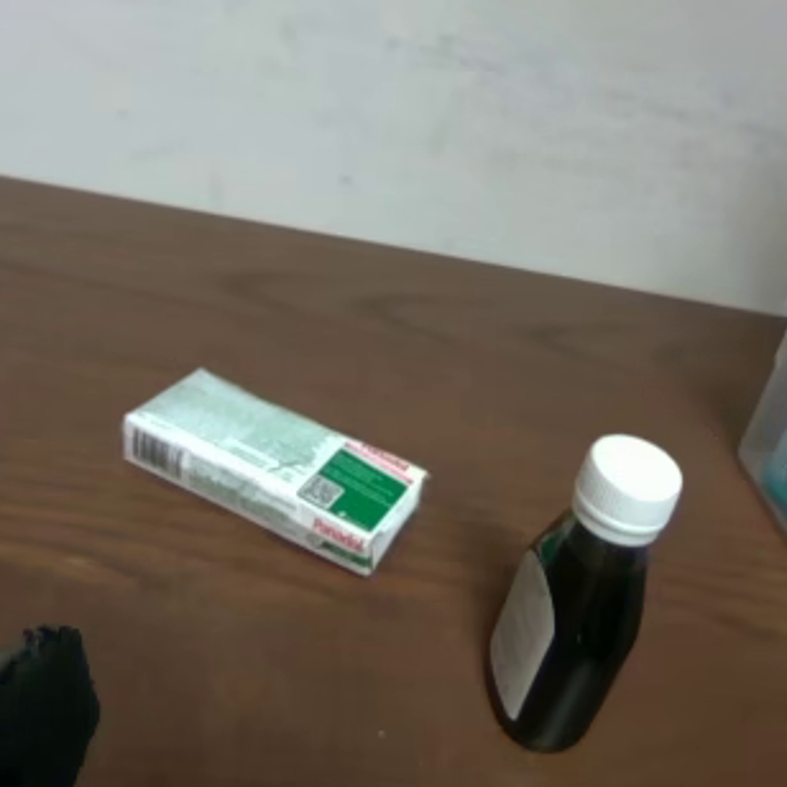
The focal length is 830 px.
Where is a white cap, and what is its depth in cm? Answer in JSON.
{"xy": [627, 486], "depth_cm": 24.3}
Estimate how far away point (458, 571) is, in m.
0.354
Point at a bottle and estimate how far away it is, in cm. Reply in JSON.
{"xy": [571, 614], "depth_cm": 26.1}
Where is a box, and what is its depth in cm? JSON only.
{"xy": [320, 486], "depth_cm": 33.5}
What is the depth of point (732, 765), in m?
0.304
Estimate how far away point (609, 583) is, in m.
0.256
